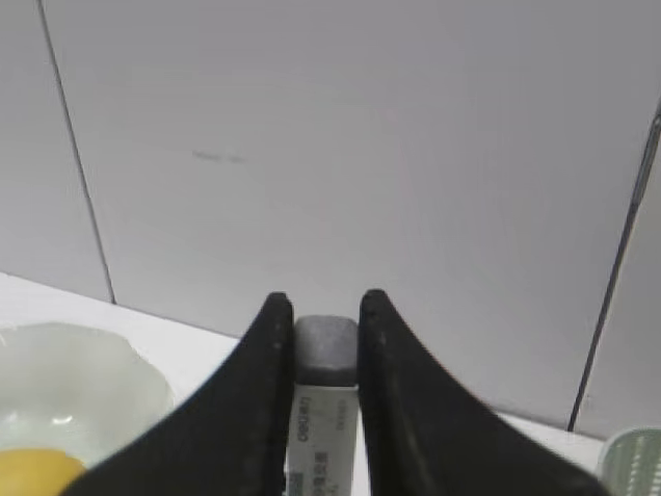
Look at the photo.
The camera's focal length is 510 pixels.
distant one of the surface at [636, 82], the surface at [208, 222]: surface at [208, 222]
distant one of the surface at [247, 357], the surface at [582, 248]: surface at [582, 248]
distant one of the surface at [619, 303], the surface at [47, 146]: surface at [47, 146]
the surface at [516, 448] camera depth (cm): 6.5
the surface at [208, 222] / the surface at [582, 248] distance (cm): 31.9
3D dist the surface at [247, 357] to the surface at [619, 303] (cm): 36.8
dist the surface at [516, 448] to the surface at [636, 82] (cm): 32.7
